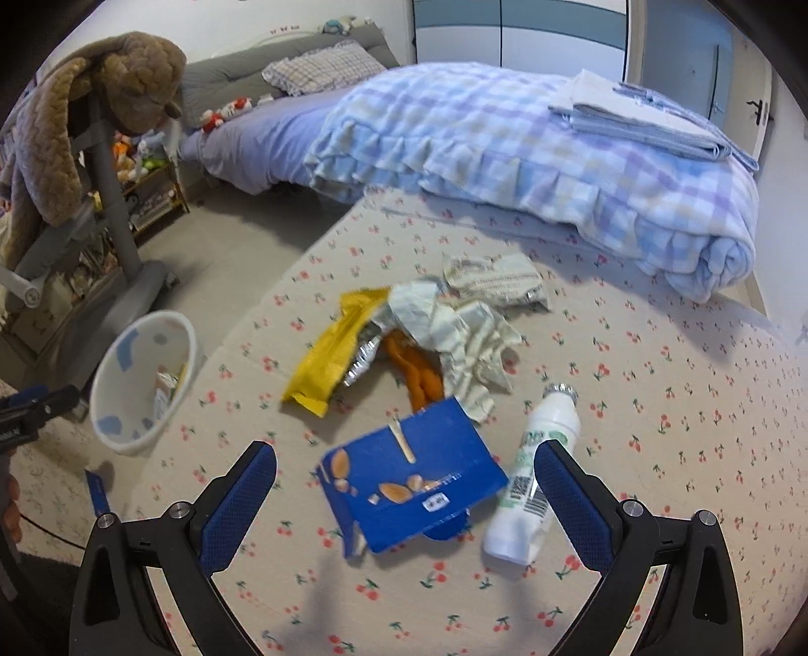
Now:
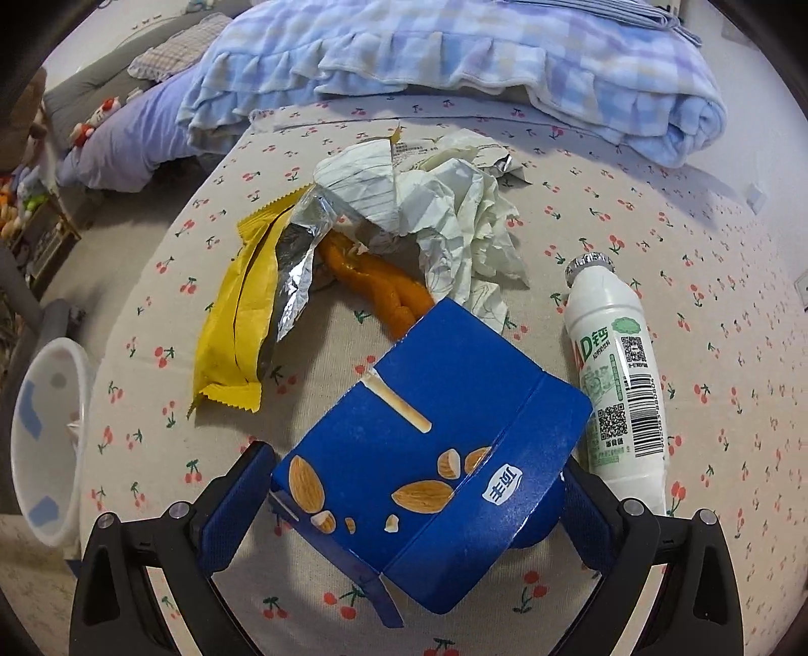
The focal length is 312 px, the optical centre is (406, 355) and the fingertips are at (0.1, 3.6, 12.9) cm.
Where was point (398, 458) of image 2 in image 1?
[392, 469]
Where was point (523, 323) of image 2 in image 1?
[495, 415]
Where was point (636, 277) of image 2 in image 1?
[606, 401]
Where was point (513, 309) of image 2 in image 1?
[495, 405]
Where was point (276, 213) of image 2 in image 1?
[367, 299]
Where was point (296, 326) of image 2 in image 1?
[357, 381]
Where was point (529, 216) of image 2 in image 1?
[537, 340]
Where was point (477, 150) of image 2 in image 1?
[517, 279]
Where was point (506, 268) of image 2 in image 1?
[496, 380]
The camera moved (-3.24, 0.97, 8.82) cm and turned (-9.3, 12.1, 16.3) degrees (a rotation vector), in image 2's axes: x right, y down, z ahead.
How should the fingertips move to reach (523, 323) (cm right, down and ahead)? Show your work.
In image 1: (495, 415)
Lens distortion: small
Corrected for the turn = (495, 415) rotated by (9.3, -12.1, -16.3) degrees = (432, 346)
Shift in x = 432 - 523 = -91 px
Pixels from centre = 432 - 406 = 26 px
Depth = (focal length · move right - pixels from centre · move ahead) / shift = (312 · (-3.24) - 26 · 8.82) / (-91) = (-1010.88 - 229.32) / (-91) = -1240.2 / (-91) = 13.6 cm
Right of the camera ≈ 5.4 cm
Down from the camera ≈ -1.5 cm
Offset = (right, down, depth) - fingertips = (5.4, -1.5, 13.6) - (0.1, 3.6, 12.9) = (5.3, -5.1, 0.7) cm
Would closing now pinch that exact spot? no
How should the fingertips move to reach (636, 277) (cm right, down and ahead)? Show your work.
In image 1: (606, 401)
Lens distortion: too large to triangulate
Estimated depth ≈ 15.1 cm
Right of the camera ≈ 14.3 cm
Down from the camera ≈ -4.8 cm
Offset = (right, down, depth) - fingertips = (14.3, -4.8, 15.1) - (0.1, 3.6, 12.9) = (14.2, -8.4, 2.2) cm
Would closing now pinch that exact spot? no
